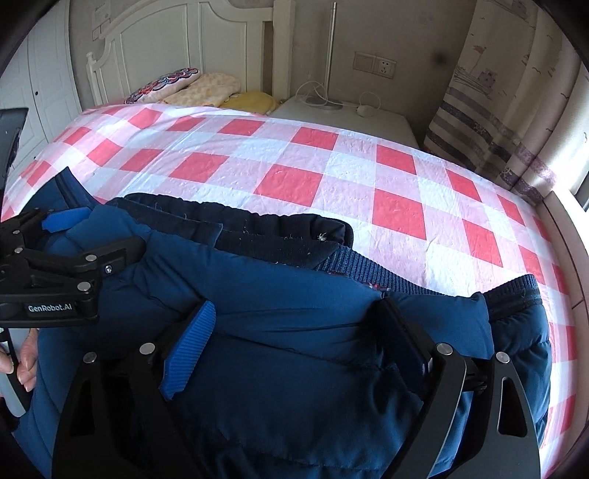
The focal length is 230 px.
Q: How far into the scene is the spot at <157, 276>, counting from the camera? [mm]
A: 113
Q: Which object, the spot at <186, 169> or the spot at <282, 363>, has more distance to the camera?
A: spot at <186, 169>
Q: camera to the spot at <265, 99> distance pls
[mm]
A: 771
